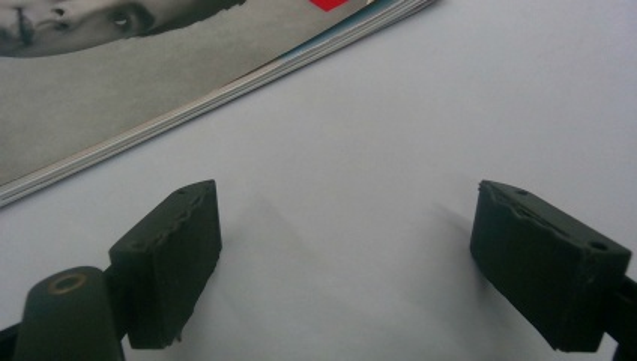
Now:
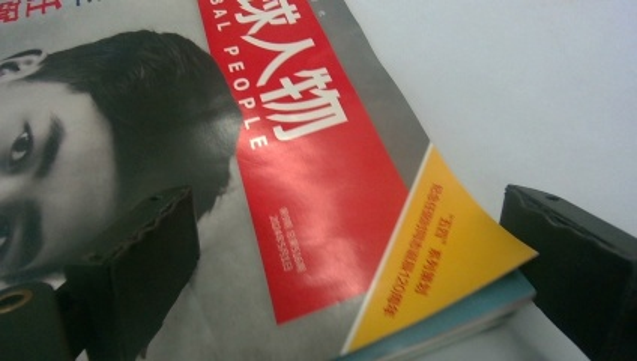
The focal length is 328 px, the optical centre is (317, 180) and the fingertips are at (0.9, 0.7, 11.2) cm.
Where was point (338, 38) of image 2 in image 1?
out of view
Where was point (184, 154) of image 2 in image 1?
[152, 19]
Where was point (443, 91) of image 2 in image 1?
out of view
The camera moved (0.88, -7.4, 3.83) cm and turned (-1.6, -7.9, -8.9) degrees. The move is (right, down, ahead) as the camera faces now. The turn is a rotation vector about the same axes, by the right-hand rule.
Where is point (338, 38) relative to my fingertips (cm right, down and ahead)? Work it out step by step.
Match in image 1: out of view, so can't triangulate
Depth ≈ 14.1 cm
Right of the camera = (x - centre x) * depth / focal length = (338 - 317) * 14.1 / 328 = 0.9 cm
Down from the camera = (y - centre y) * depth / focal length = (38 - 180) * 14.1 / 328 = -6.1 cm
Offset = (right, down, depth) - fingertips = (0.9, -6.1, 14.1) - (0.9, 0.7, 11.2) = (0.0, -6.8, 2.9) cm
Between the fingers? no
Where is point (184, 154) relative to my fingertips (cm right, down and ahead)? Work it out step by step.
Match in image 1: (152, 19)
Lens distortion: small
Corrected for the turn = (152, 19) rotated by (1.6, 7.9, 8.9) degrees = (229, -3)
Parallax in y = -3 - 154 = -157 px
Pixels from centre = -3 - 180 = -183 px
Depth = (focal length * move down - pixels from centre * move ahead) / parallax = (328 * (-7.4) - (-183) * 3.83) / (-157) = (-2427.2 - (-700.89)) / (-157) = -1726.31 / (-157) = 11.0 cm
Right of the camera = (x - centre x) * depth / focal length = (184 - 317) * 11.0 / 328 = -4.5 cm
Down from the camera = (y - centre y) * depth / focal length = (154 - 180) * 11.0 / 328 = -0.9 cm
Offset = (right, down, depth) - fingertips = (-4.5, -0.9, 11.0) - (0.9, 0.7, 11.2) = (-5.4, -1.6, -0.2) cm
Between the fingers? no
